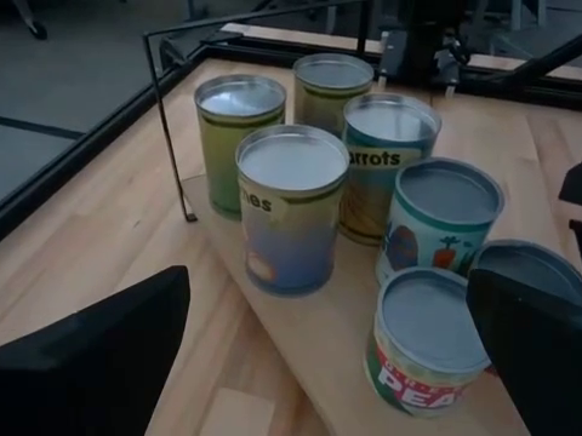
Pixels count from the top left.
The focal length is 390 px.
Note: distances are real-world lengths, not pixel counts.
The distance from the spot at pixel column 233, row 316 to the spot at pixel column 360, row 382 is 12.3 cm.
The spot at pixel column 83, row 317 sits 7.3 cm from the camera.
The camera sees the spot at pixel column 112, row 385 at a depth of 7.0 cm.
